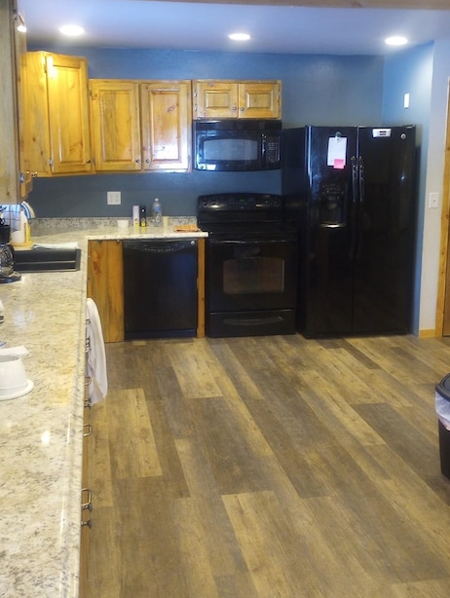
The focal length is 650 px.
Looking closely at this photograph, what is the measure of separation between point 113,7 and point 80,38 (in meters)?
1.27

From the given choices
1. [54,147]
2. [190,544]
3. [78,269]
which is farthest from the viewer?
[54,147]

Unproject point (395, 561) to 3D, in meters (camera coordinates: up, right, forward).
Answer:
(-0.97, 0.63, 2.45)

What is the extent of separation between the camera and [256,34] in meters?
4.34

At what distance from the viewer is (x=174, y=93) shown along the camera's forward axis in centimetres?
499

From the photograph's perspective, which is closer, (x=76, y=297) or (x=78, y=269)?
(x=76, y=297)

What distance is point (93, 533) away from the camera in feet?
8.51

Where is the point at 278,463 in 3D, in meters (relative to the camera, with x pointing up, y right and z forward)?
(-0.79, 0.26, 3.17)

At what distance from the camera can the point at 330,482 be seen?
300cm

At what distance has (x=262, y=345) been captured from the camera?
5.00 m

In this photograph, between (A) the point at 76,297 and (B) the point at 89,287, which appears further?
(B) the point at 89,287

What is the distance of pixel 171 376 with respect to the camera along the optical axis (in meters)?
4.31

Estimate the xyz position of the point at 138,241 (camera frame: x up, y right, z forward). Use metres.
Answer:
(0.44, -0.65, 4.87)

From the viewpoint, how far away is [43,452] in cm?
145

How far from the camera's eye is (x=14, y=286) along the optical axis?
10.5 ft

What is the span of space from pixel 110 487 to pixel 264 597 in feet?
3.11

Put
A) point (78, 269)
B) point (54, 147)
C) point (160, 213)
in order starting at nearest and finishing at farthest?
point (78, 269), point (54, 147), point (160, 213)

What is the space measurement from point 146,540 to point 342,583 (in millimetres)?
754

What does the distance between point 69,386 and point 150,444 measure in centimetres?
161

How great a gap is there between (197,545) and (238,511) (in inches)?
11.3

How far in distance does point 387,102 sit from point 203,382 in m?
3.02

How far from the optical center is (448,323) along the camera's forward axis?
17.2ft

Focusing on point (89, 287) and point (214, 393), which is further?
point (89, 287)
